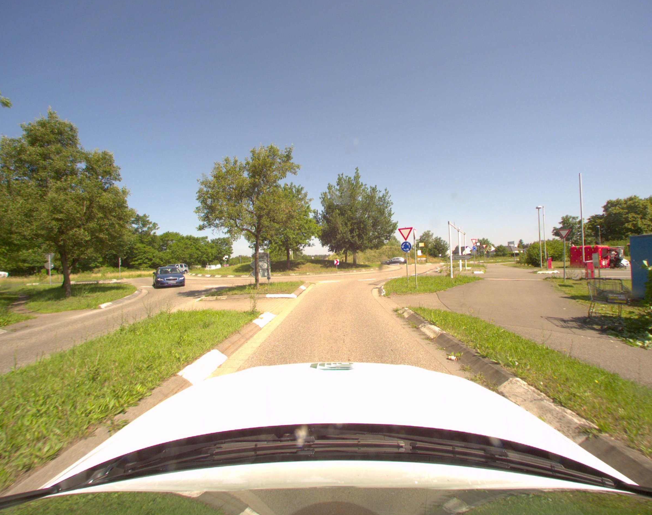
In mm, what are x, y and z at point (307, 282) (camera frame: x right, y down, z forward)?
(-1233, 1644, 18056)

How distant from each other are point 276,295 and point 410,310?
19.9ft

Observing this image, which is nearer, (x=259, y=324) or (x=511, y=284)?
(x=259, y=324)

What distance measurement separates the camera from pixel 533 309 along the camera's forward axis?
8.06m

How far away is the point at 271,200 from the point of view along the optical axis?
11.2 meters

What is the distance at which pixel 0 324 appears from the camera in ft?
26.7

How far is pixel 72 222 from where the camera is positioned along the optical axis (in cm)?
1387

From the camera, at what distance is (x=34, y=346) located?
539 centimetres

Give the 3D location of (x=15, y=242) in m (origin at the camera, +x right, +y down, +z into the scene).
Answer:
(-16.45, -0.81, 14.25)

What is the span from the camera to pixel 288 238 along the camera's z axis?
82.0ft

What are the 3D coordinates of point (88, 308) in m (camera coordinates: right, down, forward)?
(-9.70, 2.04, 10.92)

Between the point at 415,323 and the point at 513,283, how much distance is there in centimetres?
1151

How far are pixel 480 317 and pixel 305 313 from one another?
485 centimetres

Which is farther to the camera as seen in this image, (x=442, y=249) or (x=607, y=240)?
(x=442, y=249)

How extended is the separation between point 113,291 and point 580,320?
21054mm

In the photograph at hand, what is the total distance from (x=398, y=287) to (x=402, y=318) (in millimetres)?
6038

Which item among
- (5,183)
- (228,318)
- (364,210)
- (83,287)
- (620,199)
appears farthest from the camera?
(620,199)

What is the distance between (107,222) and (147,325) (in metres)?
11.4

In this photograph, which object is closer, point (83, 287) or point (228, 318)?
point (228, 318)

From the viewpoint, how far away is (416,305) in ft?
28.4

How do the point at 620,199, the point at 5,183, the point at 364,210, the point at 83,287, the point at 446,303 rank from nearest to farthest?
the point at 446,303
the point at 5,183
the point at 83,287
the point at 364,210
the point at 620,199

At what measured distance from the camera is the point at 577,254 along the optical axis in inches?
1026

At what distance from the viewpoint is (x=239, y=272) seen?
86.3ft
